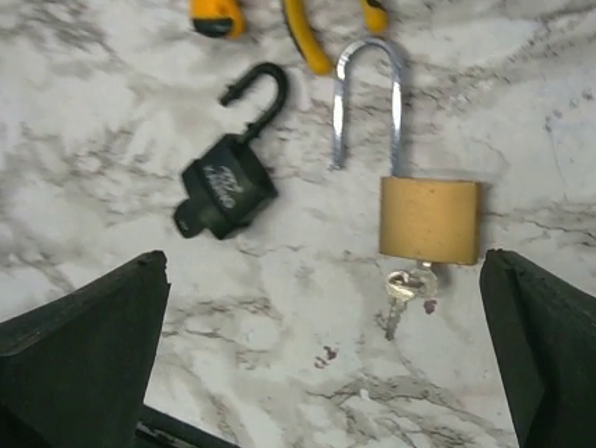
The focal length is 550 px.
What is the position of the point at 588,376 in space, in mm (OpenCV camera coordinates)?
(48, 25, 87)

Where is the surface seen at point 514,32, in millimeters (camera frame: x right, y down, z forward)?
(112, -99, 269)

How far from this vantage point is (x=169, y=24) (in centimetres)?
40.3

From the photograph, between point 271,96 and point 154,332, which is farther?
point 271,96

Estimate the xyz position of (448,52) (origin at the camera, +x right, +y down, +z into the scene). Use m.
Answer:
(0.083, -0.094, 0.290)

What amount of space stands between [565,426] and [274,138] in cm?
28.9

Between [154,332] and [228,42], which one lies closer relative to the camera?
[154,332]

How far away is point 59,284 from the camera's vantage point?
0.516 meters

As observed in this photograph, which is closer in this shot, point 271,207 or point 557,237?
point 557,237

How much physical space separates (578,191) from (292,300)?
0.632 feet

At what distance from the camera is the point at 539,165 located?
0.271m

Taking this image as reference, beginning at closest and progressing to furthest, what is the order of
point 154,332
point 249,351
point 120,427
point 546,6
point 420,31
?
point 120,427 < point 154,332 < point 546,6 < point 420,31 < point 249,351

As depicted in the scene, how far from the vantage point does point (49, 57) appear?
1.596 feet

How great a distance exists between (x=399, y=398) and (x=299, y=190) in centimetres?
14.4

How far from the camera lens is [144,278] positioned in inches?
5.36

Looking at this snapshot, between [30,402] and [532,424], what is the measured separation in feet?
0.318

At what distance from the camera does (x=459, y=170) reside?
0.969 ft

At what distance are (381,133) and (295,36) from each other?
0.079 meters

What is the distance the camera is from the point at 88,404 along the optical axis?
11.0cm

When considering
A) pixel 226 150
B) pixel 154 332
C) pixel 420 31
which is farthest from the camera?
pixel 226 150

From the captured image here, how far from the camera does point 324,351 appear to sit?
1.187ft

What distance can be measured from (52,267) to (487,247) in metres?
0.398

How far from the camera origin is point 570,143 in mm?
261
